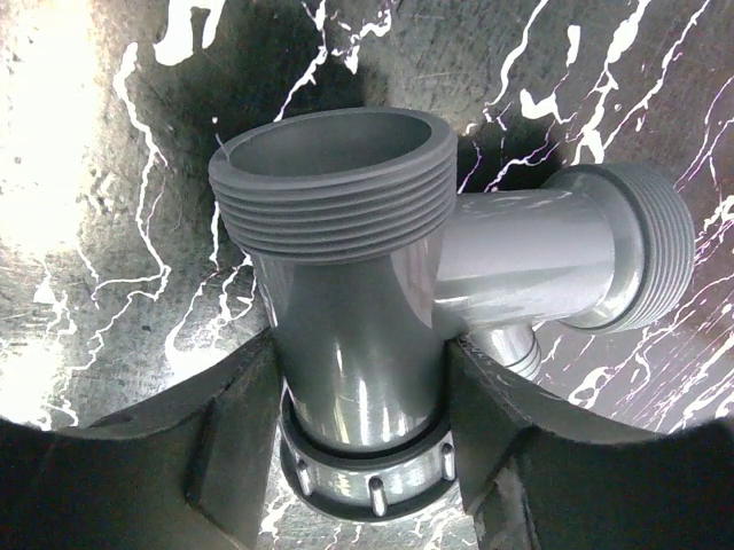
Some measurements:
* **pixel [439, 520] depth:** 29.4 centimeters
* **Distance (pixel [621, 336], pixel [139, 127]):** 24.5 centimeters
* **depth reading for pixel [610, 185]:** 13.7 centimeters
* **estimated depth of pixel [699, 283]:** 23.8 centimeters
